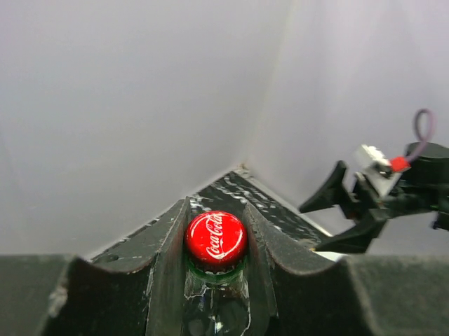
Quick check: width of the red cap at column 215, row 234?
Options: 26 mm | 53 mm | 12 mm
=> 26 mm
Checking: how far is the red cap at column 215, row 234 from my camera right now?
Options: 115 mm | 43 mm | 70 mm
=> 115 mm
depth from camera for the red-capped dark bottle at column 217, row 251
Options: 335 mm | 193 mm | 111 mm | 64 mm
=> 111 mm
